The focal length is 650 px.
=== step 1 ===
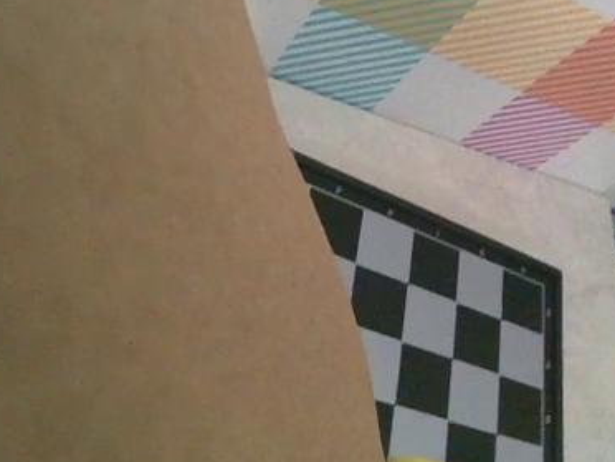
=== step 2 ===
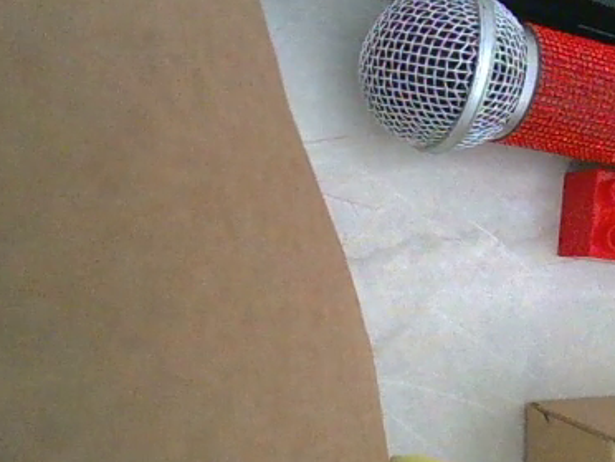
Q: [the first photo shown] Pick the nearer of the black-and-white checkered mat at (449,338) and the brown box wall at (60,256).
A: brown box wall
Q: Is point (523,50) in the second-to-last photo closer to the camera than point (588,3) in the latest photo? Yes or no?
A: No
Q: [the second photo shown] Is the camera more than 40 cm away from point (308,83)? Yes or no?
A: No
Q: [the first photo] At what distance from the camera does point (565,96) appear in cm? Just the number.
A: 49.0
